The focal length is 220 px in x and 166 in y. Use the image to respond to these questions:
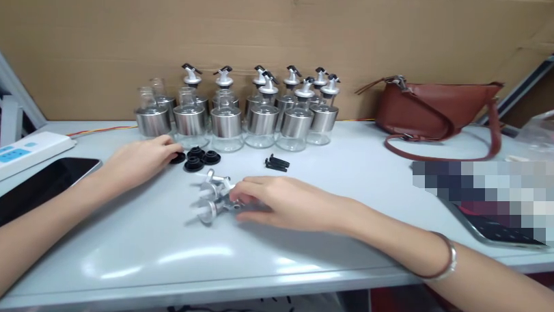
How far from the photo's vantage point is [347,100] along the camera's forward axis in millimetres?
531

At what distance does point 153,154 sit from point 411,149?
49.9 centimetres

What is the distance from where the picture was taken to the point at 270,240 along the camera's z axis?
0.284 metres

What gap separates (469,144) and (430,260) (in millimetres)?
454

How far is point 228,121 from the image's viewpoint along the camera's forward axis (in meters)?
0.365

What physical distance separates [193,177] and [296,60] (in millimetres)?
361

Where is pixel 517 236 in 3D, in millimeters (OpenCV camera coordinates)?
(287, 121, 329)

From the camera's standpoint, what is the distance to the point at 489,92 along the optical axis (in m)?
0.472

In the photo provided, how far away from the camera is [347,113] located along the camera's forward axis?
0.566 meters

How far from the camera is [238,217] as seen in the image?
0.918 feet

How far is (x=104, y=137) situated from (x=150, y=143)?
20.7cm

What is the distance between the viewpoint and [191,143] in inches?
16.66

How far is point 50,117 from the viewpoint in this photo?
1.381 ft

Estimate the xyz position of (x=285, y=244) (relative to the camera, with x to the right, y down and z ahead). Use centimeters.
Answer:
(0.7, 12.8, 28.1)

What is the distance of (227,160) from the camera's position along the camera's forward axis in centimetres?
38.9

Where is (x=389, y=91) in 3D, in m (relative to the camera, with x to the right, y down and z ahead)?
(0.238, -0.183, 0.462)

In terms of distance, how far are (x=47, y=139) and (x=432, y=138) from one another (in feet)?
2.523
